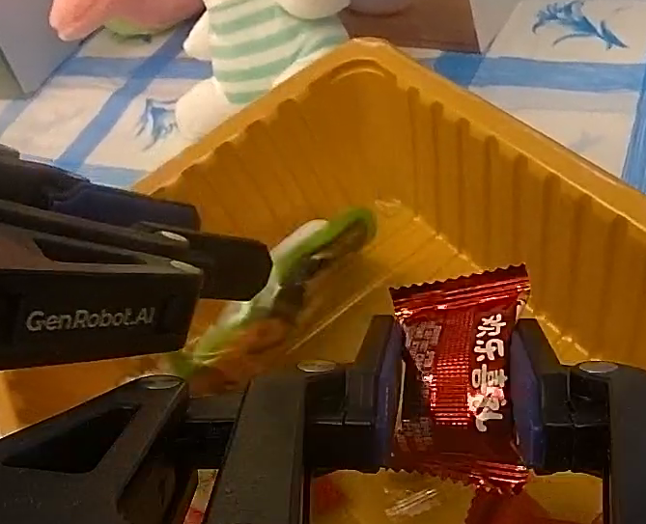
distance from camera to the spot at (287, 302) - 0.287 m
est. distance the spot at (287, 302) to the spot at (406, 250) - 0.058 m
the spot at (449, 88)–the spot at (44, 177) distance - 0.150 m
